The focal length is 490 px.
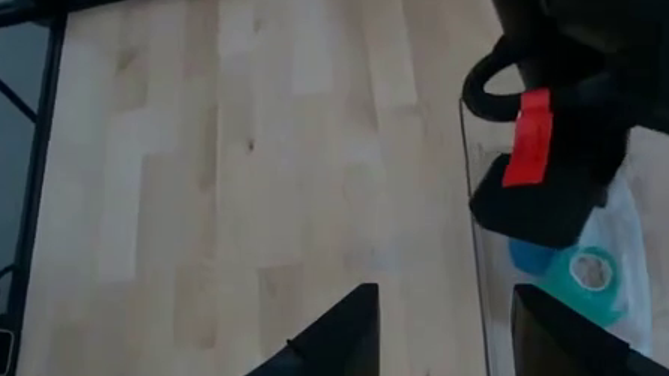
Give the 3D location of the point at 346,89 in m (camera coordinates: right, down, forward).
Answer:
(0.014, -0.103, 0.520)

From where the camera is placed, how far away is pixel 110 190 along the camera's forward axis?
0.545 metres

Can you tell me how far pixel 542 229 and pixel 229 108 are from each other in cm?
39.2

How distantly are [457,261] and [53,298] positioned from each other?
40.0 cm

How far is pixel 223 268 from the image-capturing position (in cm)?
47.4

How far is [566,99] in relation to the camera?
0.754 feet

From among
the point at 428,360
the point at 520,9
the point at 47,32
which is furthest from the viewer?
the point at 47,32

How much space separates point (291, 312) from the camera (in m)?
0.439

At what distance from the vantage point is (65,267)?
1.710ft

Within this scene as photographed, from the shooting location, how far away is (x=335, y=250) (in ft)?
1.480

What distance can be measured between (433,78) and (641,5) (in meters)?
0.353

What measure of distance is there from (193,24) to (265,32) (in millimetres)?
95

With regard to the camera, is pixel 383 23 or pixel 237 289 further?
pixel 383 23

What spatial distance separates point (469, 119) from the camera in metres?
0.469

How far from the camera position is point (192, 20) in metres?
0.616

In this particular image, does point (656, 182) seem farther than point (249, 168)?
No

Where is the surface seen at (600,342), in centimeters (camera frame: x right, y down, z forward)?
(4.0, 2.3, 6.8)

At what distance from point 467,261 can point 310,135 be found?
0.673ft

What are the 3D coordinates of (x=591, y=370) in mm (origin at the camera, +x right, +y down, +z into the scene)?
(35, 25, 61)

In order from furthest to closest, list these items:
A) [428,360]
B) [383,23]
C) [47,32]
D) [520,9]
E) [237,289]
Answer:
[47,32] → [383,23] → [237,289] → [428,360] → [520,9]

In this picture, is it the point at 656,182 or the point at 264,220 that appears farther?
the point at 264,220

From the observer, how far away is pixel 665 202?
388 millimetres

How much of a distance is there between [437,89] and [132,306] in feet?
1.203
